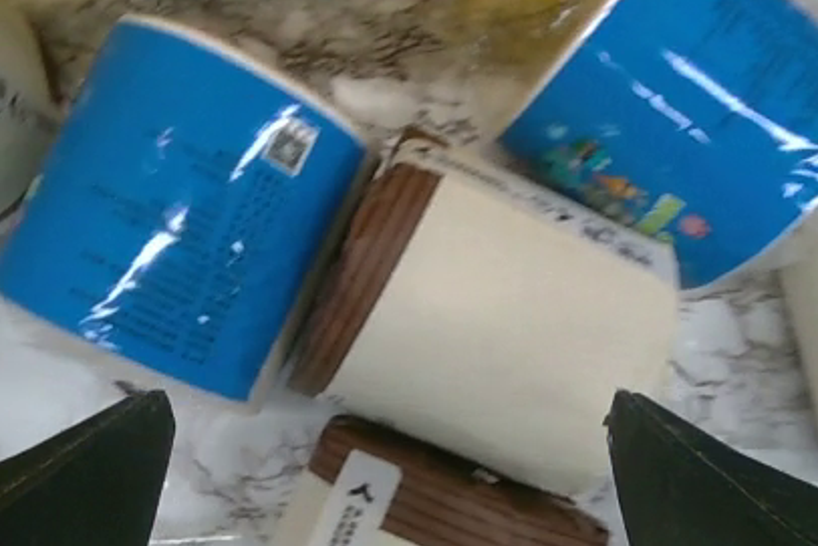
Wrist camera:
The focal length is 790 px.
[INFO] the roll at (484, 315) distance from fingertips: 10.3 cm
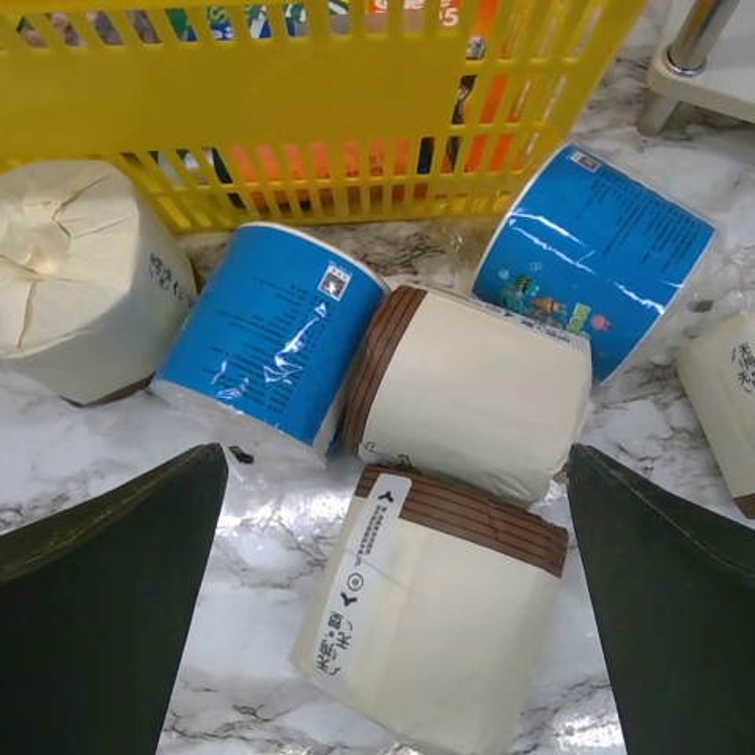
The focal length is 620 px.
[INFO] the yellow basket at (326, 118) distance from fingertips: 23.4 cm
